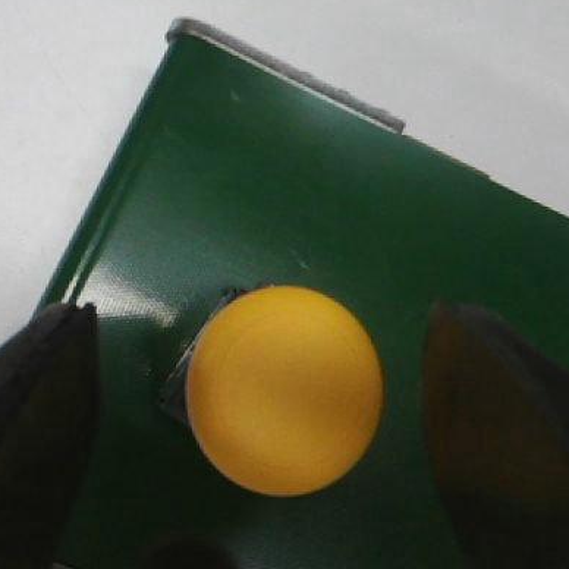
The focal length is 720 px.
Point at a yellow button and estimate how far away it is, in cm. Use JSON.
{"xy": [286, 387], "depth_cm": 12.9}
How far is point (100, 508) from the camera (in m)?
0.194
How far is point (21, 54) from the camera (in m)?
0.285
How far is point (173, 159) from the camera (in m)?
0.216
